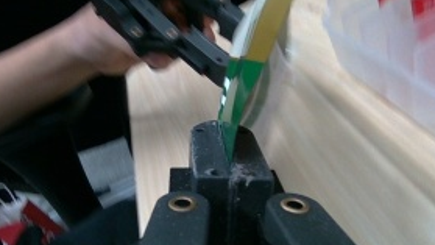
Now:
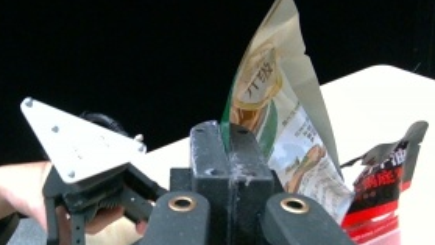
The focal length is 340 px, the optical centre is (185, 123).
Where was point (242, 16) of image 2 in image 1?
out of view
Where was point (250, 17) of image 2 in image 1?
out of view
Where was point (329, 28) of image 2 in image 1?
out of view
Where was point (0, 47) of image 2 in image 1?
out of view
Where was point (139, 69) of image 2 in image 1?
out of view
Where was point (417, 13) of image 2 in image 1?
out of view
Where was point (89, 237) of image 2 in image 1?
[159, 99]
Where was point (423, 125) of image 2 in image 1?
out of view
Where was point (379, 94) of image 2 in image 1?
out of view
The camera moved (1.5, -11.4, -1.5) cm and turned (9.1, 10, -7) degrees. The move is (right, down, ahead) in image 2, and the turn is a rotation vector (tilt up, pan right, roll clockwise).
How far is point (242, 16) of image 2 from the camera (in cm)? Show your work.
Match in image 1: out of view, so can't triangulate
Estimated depth: about 109.1 cm
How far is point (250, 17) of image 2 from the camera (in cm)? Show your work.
Match in image 1: out of view, so can't triangulate
Estimated depth: about 110.0 cm
